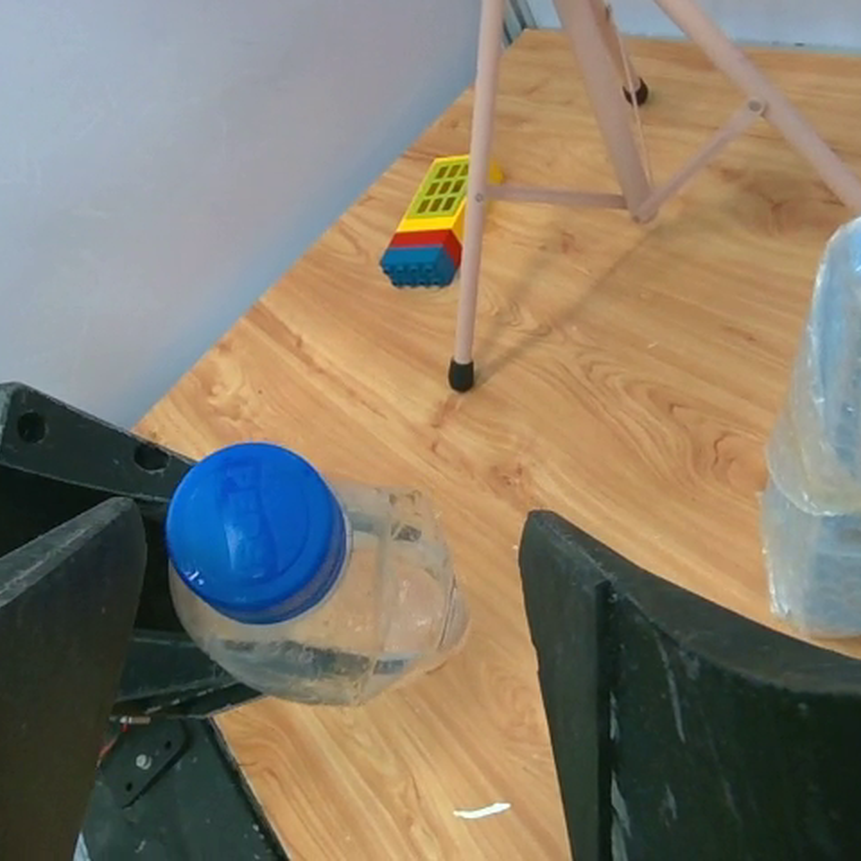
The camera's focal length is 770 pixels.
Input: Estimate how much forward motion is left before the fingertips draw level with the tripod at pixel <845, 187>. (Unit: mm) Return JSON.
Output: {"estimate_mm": 306}
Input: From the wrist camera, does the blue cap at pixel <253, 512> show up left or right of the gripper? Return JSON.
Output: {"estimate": "left"}
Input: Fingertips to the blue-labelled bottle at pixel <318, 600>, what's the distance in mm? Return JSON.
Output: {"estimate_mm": 20}
